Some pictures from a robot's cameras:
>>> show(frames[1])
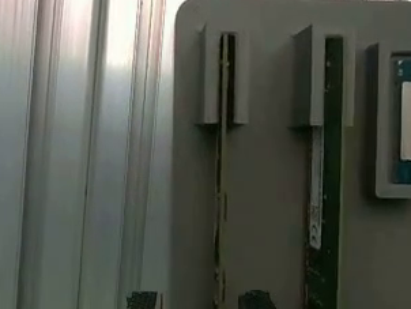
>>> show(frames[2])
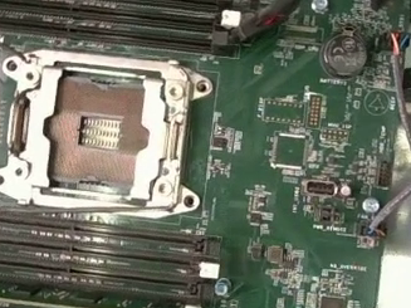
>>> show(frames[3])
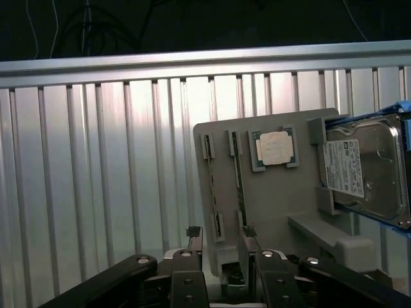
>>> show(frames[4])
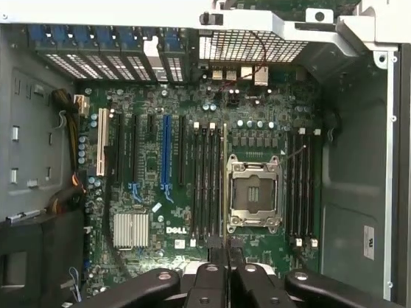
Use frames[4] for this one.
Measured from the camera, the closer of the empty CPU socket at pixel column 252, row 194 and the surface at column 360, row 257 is the surface at column 360, row 257.
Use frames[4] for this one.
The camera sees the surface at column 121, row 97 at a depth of 39 cm.
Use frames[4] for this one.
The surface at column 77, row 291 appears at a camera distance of 29 cm.
